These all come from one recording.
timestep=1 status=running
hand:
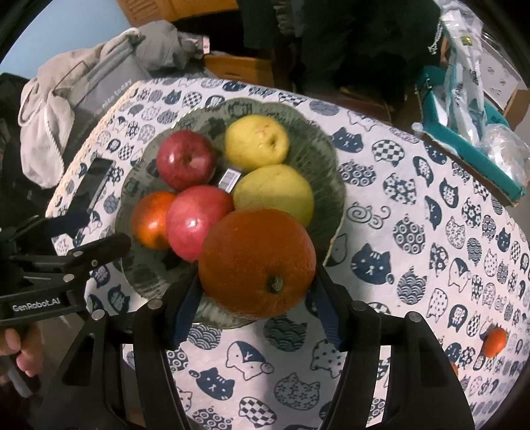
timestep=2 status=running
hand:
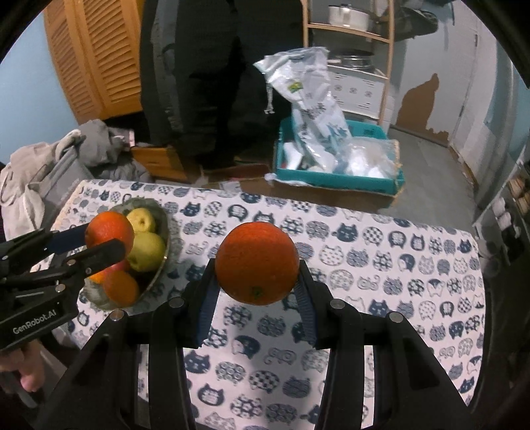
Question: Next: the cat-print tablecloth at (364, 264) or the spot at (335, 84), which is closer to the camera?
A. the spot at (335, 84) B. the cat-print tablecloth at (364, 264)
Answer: B. the cat-print tablecloth at (364, 264)

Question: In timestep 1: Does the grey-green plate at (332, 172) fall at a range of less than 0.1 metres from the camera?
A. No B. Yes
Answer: A. No

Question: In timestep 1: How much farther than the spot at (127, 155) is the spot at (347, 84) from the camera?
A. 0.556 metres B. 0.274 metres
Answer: B. 0.274 metres

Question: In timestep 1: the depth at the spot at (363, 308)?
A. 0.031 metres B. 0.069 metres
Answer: B. 0.069 metres

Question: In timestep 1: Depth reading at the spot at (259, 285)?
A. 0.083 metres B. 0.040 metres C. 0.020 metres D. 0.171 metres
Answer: A. 0.083 metres

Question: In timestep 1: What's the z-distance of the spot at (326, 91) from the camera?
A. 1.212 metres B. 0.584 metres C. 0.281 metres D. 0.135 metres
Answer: B. 0.584 metres

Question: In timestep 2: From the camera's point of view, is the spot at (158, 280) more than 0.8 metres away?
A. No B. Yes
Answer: A. No

